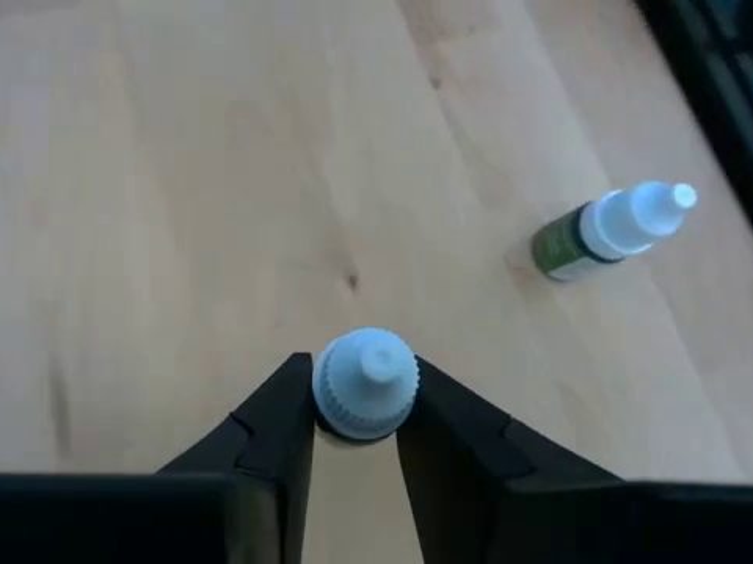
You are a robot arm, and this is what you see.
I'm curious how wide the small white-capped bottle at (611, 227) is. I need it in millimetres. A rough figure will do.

about 17 mm

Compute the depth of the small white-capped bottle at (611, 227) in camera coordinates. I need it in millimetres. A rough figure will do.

about 132 mm

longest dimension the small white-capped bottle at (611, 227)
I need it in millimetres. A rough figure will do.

about 49 mm

